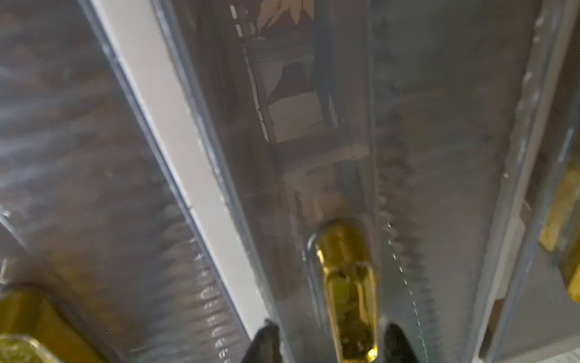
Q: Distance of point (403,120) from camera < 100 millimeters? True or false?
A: true
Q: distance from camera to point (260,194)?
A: ~85 millimeters
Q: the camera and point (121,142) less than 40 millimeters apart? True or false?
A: false
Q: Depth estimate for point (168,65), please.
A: ~65 millimeters
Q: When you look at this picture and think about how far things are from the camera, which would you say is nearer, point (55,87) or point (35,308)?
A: point (55,87)
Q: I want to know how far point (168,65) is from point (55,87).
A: ~18 millimeters
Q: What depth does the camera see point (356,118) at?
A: ~75 millimeters
